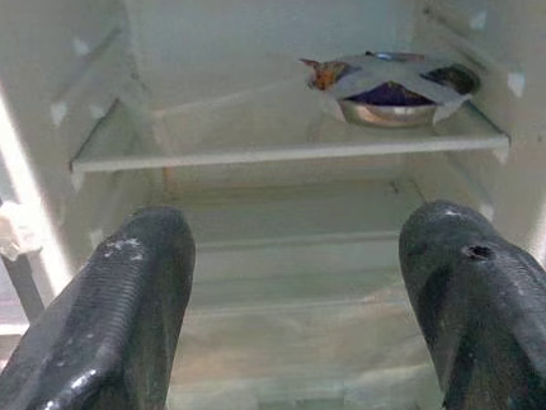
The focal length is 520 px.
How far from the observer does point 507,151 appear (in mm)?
444

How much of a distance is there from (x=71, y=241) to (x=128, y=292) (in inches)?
15.43

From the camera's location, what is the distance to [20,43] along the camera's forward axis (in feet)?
1.177

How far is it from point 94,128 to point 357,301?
0.319m

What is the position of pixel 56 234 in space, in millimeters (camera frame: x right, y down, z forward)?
(-169, 23, 402)

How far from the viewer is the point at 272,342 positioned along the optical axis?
57.7 cm

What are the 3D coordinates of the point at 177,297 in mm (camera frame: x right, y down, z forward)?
(-16, 16, 88)

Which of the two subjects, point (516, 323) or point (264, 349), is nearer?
point (516, 323)

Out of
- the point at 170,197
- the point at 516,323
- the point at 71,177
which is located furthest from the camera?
the point at 170,197

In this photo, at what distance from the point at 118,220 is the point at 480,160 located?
0.374 metres

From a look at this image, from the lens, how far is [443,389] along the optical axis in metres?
0.087

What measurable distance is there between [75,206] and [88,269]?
398 millimetres

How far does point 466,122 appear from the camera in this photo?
0.454m

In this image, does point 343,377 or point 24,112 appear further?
point 343,377

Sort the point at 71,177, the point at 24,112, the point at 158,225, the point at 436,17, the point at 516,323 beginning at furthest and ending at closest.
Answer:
the point at 436,17 > the point at 71,177 > the point at 24,112 > the point at 158,225 > the point at 516,323

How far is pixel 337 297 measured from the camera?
55.3 centimetres

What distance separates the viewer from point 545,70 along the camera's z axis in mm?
385

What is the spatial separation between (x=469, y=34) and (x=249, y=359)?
0.414m

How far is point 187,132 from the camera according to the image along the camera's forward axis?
0.439m

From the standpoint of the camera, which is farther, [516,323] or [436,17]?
[436,17]

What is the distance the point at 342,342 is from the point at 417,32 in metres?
0.374

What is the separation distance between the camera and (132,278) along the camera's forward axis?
6.9 centimetres

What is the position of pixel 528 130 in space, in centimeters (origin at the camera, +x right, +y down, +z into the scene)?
(20.3, -6.0, 41.1)
